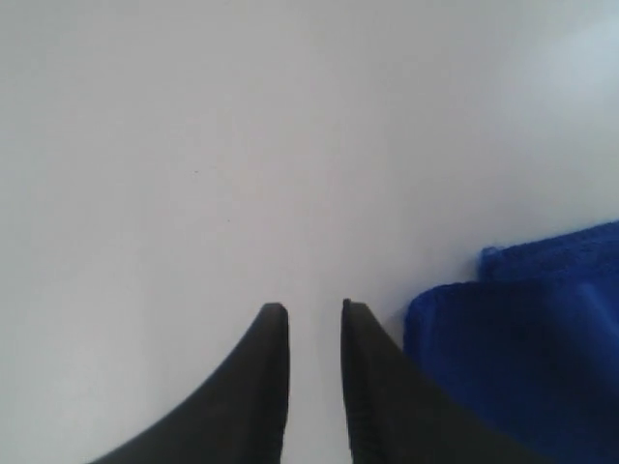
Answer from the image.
To center the wrinkled blue towel at (x=518, y=342) on the tool axis, the gripper moves 2.9 in right and 1.3 in down.
The distance from the camera to the wrinkled blue towel at (x=518, y=342) is 6.8 in.
